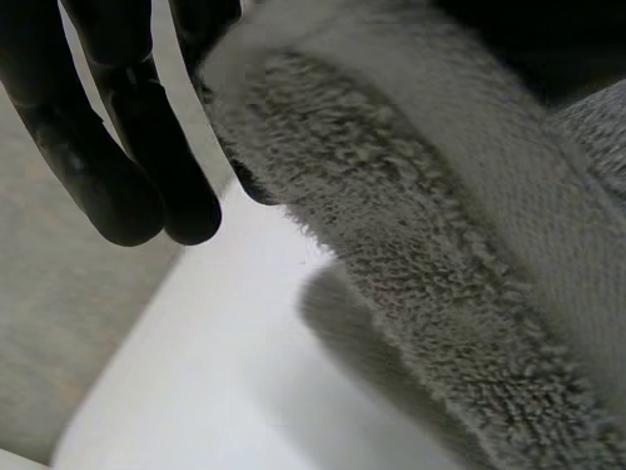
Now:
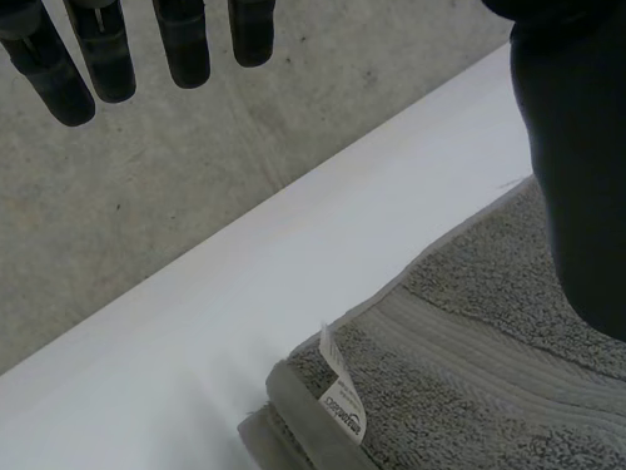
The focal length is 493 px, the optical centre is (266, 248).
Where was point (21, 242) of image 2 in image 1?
[66, 244]
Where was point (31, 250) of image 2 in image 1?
[79, 248]
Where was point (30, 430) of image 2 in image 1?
[168, 411]
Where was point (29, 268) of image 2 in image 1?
[84, 267]
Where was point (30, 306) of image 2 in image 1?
[101, 301]
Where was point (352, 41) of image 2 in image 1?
out of view
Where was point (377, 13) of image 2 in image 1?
out of view
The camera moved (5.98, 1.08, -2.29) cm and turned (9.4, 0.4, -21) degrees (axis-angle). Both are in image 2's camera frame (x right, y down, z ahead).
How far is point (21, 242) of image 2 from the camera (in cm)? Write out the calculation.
In image 1: (66, 244)
Lens distortion: small
Without the rotation = (66, 244) rotated by (-9.4, -0.4, 21) degrees = (62, 251)
Parallax in x = 62 - 21 = 41 px
Pixels from centre = 62 - 266 = -204 px
Depth = (focal length * move right - pixels from centre * move ahead) / parallax = (493 * 5.98 - (-204) * (-2.29)) / 41 = (2948.14 - 467.16) / 41 = 2480.98 / 41 = 60.5 cm
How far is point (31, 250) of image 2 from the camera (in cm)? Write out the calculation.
In image 1: (79, 248)
Lens distortion: small
Without the rotation = (79, 248) rotated by (-9.4, -0.4, 21) degrees = (73, 259)
Parallax in x = 73 - 31 = 42 px
Pixels from centre = 73 - 266 = -193 px
Depth = (focal length * move right - pixels from centre * move ahead) / parallax = (493 * 5.98 - (-193) * (-2.29)) / 42 = (2948.14 - 441.97) / 42 = 2506.17 / 42 = 59.7 cm
